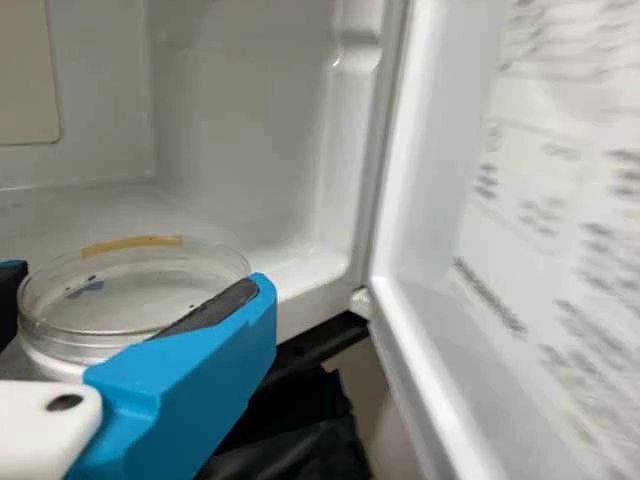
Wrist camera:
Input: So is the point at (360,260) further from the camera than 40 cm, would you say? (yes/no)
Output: No
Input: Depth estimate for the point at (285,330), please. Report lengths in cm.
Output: About 20.6 cm
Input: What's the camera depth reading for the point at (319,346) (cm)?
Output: About 22.1 cm
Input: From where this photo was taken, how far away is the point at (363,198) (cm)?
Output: About 21.9 cm
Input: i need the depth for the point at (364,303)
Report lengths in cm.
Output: About 23.0 cm
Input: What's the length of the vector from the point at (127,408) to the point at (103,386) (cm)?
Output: About 0.6 cm
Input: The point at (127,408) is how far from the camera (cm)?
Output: About 8.0 cm
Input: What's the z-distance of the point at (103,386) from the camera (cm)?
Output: About 8.1 cm
